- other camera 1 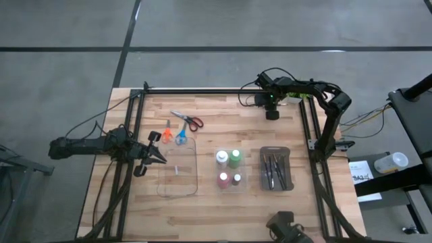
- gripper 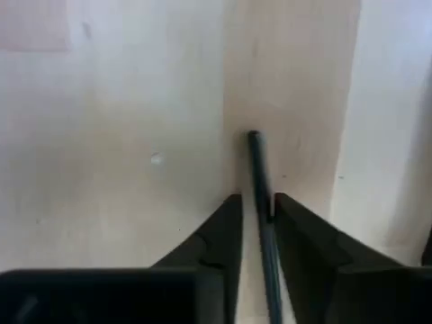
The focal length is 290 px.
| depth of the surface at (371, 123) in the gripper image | 10.2cm. |
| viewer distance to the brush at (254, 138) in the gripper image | 9.7cm. |
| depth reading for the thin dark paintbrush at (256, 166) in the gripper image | 10.1cm. |
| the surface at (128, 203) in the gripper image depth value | 10.2cm. |
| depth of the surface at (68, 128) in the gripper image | 9.1cm. |
